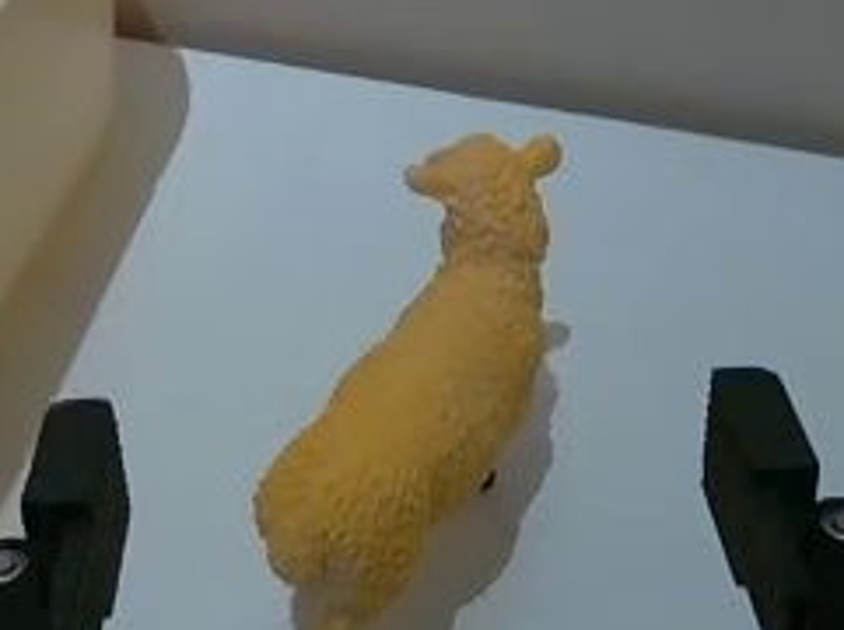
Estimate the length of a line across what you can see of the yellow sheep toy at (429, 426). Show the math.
Real span ≈ 2.8 cm
Opposite edges: (338, 383), (499, 459)
Apparent span = sqrt((499 - 338)^2 + (459 - 383)^2) = 178 px
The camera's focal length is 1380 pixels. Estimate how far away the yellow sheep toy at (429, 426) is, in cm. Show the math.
Depth = focal length * real span / apparent span = 1380 * 2.8 / 178 = 21.7 cm
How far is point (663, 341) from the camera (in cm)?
28.8
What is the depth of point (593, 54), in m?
0.334
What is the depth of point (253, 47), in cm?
35.7
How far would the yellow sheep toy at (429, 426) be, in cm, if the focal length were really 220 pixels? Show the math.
Depth = focal length * real span / apparent span = 220 * 2.8 / 178 = 3.5 cm
